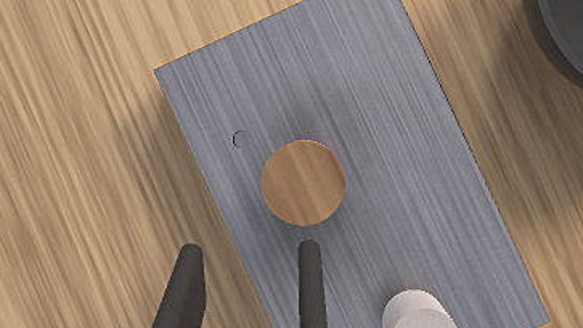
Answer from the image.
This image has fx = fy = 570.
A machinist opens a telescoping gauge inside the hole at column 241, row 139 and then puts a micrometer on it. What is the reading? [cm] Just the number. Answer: 0.6
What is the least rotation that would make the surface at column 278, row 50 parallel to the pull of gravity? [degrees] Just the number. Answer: 90
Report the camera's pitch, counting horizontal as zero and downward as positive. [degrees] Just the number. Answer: 86
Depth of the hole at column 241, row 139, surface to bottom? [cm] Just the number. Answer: 0.4
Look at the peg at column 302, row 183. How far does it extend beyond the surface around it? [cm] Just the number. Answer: 3.3
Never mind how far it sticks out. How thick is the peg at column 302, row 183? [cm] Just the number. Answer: 2.3
